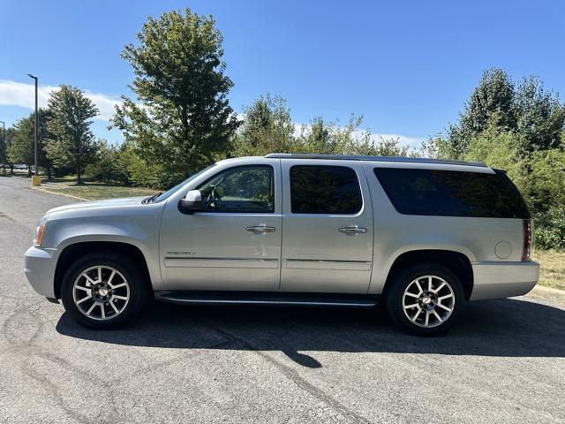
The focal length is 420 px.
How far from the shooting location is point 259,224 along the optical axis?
4301 millimetres

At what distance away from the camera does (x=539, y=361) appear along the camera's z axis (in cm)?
399

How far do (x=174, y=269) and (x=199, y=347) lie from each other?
84cm

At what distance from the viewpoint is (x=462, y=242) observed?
4.41 metres

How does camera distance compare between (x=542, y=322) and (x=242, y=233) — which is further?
(x=542, y=322)

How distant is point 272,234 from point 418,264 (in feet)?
5.26

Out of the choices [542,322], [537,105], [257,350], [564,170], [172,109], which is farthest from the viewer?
[537,105]

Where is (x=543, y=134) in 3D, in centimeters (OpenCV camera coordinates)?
(1198, -355, 1917)

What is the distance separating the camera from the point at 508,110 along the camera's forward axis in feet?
72.4

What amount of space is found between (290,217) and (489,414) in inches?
94.2

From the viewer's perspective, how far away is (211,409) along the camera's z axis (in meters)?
2.97

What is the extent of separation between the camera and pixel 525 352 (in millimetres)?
4223

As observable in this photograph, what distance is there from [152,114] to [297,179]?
1463 cm

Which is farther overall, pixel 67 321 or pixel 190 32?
pixel 190 32

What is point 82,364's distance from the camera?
3588mm

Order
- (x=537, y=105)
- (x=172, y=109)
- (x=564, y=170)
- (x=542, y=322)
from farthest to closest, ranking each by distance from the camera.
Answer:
(x=537, y=105)
(x=172, y=109)
(x=564, y=170)
(x=542, y=322)

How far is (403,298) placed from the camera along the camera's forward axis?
14.6 feet

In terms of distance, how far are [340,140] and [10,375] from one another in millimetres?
13338

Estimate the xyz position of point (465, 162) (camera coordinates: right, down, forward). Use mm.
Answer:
(2122, -578, 4836)

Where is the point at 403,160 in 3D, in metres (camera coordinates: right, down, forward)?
(1.35, -0.58, 4.68)

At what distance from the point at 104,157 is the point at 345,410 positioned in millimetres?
42168

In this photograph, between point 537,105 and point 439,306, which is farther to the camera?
point 537,105

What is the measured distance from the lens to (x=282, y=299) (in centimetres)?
436
